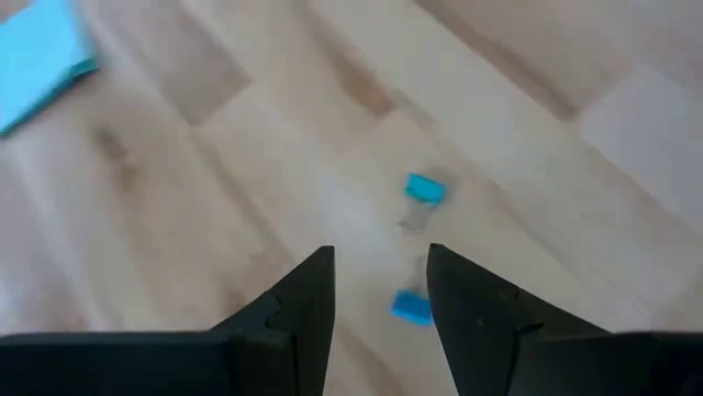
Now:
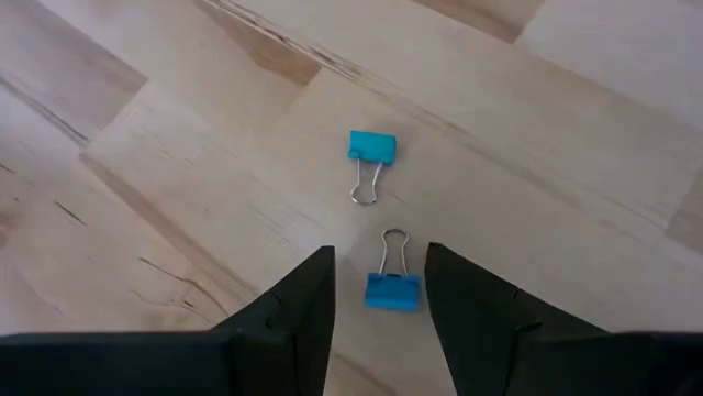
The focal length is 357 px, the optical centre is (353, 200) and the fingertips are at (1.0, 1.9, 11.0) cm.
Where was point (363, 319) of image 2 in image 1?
[389, 325]
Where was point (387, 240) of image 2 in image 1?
[419, 266]
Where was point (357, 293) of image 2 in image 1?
[385, 303]
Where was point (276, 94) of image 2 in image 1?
[354, 121]
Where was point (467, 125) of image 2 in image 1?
[506, 188]
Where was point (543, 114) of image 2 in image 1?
[573, 194]
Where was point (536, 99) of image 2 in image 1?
[572, 179]
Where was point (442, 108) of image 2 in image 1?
[490, 168]
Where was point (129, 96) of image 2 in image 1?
[235, 92]
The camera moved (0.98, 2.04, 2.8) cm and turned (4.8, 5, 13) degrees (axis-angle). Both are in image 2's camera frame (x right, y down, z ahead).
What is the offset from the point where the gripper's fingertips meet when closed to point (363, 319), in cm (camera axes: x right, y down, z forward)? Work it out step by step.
Match in image 1: (389, 325)
Lens distortion: small
Corrected for the turn = (389, 325) rotated by (-4.8, -5, -13) degrees = (390, 350)
Shift in y = 350 - 319 = 31 px
Pixels from centre = 350 - 200 = 150 px
Depth = (focal length × move down - pixels from centre × move ahead) / shift = (357 × 2.04 - 150 × 2.8) / 31 = (728.28 - 420) / 31 = 308.28 / 31 = 9.9 cm
Right of the camera = (x - centre x) × depth / focal length = (363 - 353) × 9.9 / 357 = 0.3 cm
Down from the camera = (y - centre y) × depth / focal length = (319 - 200) × 9.9 / 357 = 3.3 cm
Offset = (right, down, depth) - fingertips = (0.3, 3.3, 9.9) - (1.0, 1.9, 11.0) = (-0.7, 1.4, -1.1) cm
Between the fingers? yes
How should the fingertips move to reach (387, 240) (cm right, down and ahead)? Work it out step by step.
Match in image 1: (419, 266)
Lens distortion: small
Corrected for the turn = (419, 266) rotated by (-4.8, -5, -13) degrees = (405, 283)
Shift in y = 283 - 240 = 43 px
Pixels from centre = 283 - 200 = 83 px
Depth = (focal length × move down - pixels from centre × move ahead) / shift = (357 × 2.04 - 83 × 2.8) / 43 = (728.28 - 232.4) / 43 = 495.88 / 43 = 11.5 cm
Right of the camera = (x - centre x) × depth / focal length = (387 - 353) × 11.5 / 357 = 1.1 cm
Down from the camera = (y - centre y) × depth / focal length = (240 - 200) × 11.5 / 357 = 1.3 cm
Offset = (right, down, depth) - fingertips = (1.1, 1.3, 11.5) - (1.0, 1.9, 11.0) = (0.1, -0.6, 0.5) cm
Between the fingers? maybe
